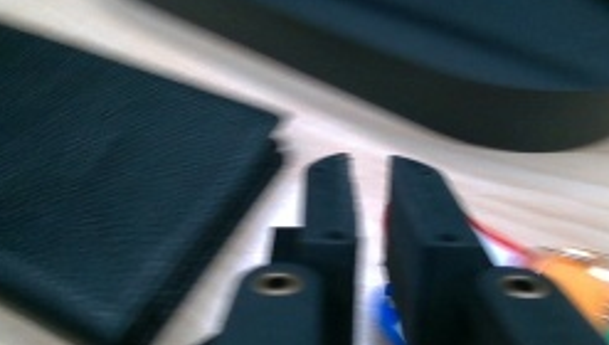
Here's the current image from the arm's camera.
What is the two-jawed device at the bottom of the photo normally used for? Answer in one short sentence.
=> It is used for gripping and picking up objects.
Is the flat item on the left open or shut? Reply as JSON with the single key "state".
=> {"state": "shut"}
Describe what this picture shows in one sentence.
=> A blurry close-up shows black gripper jaws over a pale surface, with a dark leather-textured item on the left, a large dark object with a rounded edge at the top, and something orange and red at the lower right.
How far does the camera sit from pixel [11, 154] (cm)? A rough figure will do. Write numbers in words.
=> Seventeen centimetres
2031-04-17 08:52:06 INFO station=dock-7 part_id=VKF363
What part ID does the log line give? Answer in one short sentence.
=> The part ID is VKF363.
